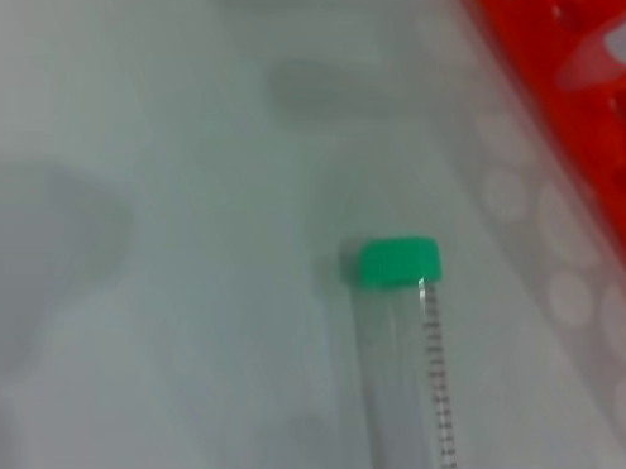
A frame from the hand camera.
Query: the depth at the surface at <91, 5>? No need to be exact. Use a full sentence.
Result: The z-distance from the camera to the surface at <91, 5> is 0.18 metres.
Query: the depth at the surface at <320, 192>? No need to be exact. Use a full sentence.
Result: The z-distance from the camera to the surface at <320, 192> is 0.20 metres.
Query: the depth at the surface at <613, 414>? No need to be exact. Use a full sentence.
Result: The z-distance from the camera to the surface at <613, 414> is 0.22 metres.
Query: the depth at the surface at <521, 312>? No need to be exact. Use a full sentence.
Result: The z-distance from the camera to the surface at <521, 312> is 0.22 metres.
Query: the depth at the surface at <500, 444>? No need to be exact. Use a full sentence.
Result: The z-distance from the camera to the surface at <500, 444> is 0.20 metres.
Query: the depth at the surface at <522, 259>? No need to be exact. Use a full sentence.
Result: The z-distance from the camera to the surface at <522, 259> is 0.22 metres.
